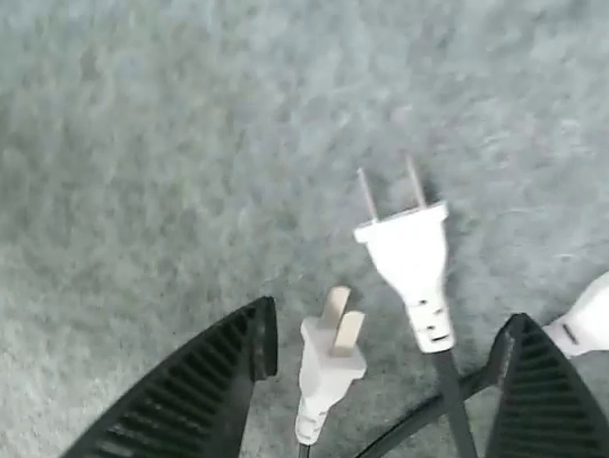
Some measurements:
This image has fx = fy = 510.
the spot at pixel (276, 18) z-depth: 13.5cm
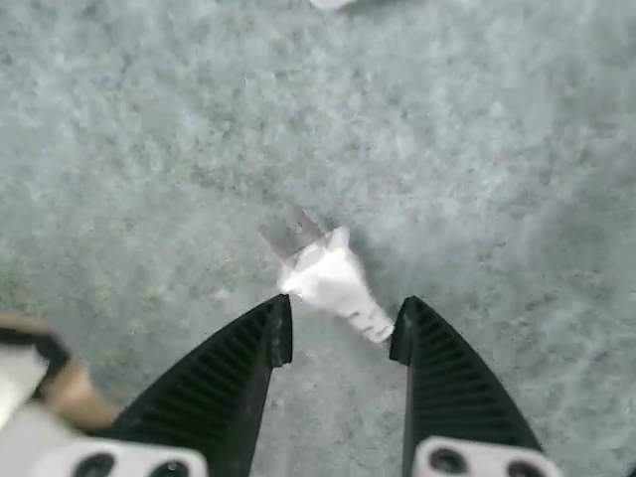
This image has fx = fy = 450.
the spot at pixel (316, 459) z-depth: 19.1cm
